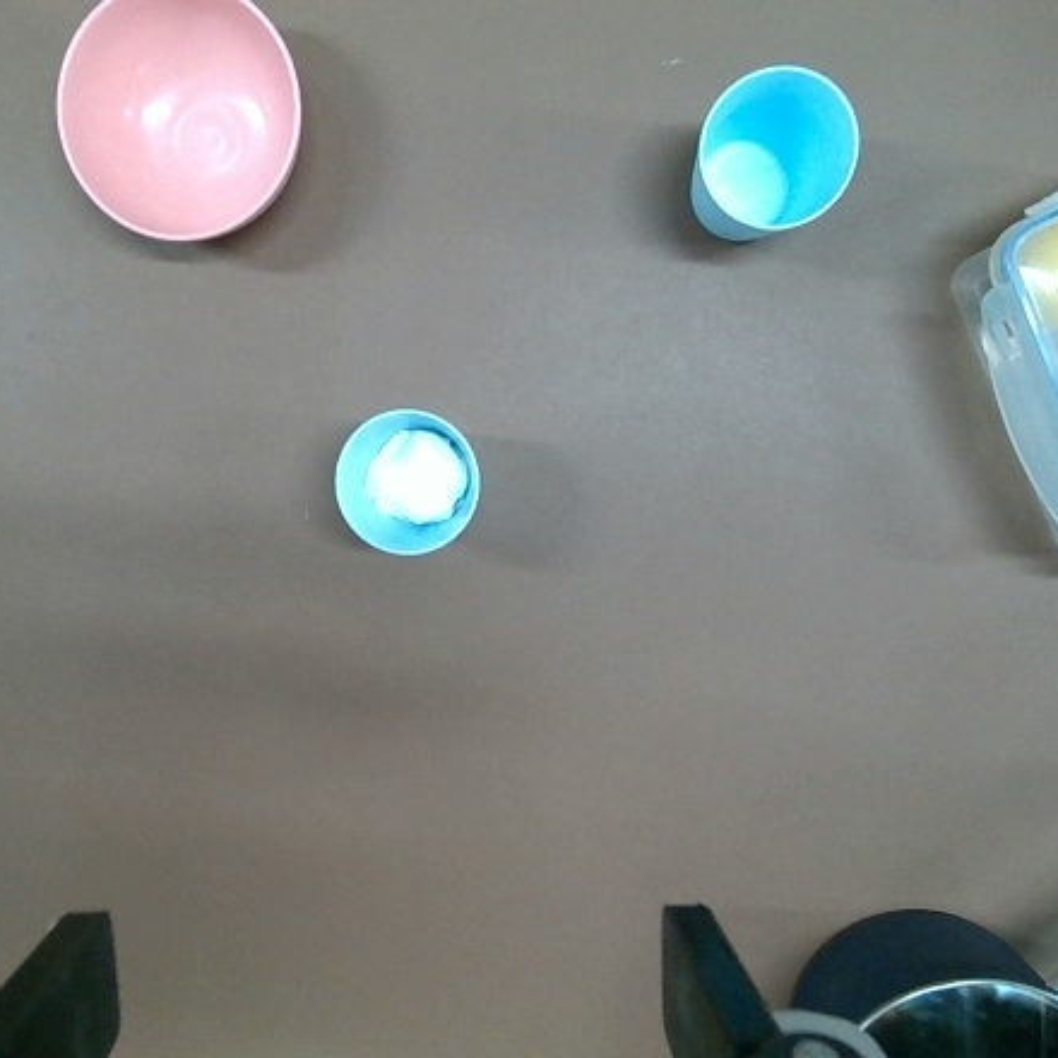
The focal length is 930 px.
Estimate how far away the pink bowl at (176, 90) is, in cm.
50.6
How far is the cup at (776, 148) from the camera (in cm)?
49.3
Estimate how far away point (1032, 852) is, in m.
0.58
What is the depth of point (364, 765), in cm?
60.2
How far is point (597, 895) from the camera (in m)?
0.60
